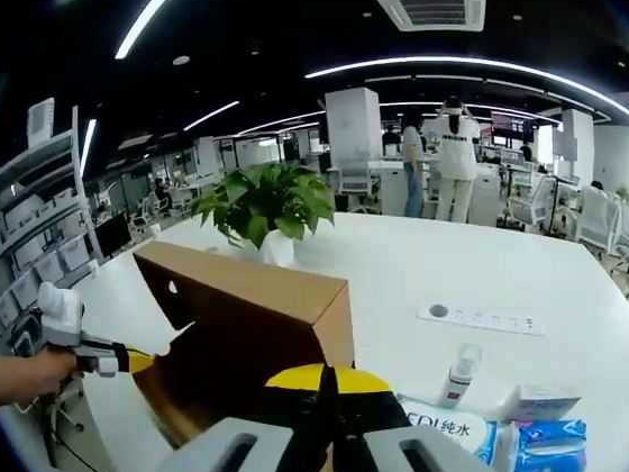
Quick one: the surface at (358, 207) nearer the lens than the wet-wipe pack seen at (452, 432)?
Nope
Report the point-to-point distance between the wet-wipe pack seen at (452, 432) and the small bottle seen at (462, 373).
68 mm
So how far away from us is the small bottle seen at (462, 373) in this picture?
188 mm
